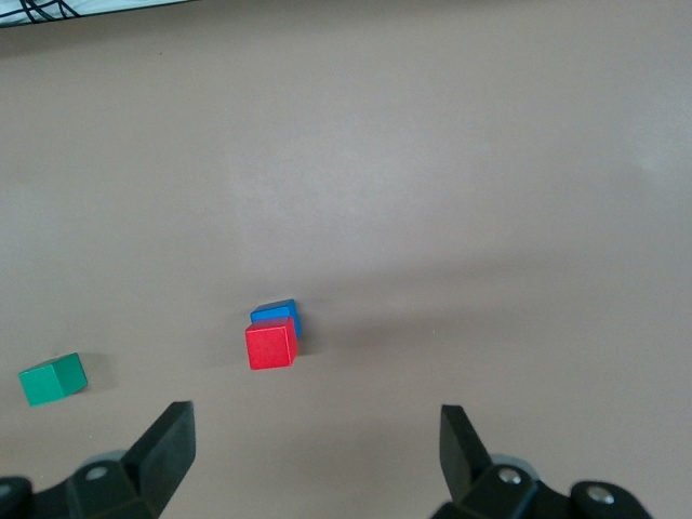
By my estimate, the red block near x=273, y=343 is nineteen inches from the camera.
Relative to the camera, the blue block near x=282, y=308 sits at a depth of twenty-one inches.
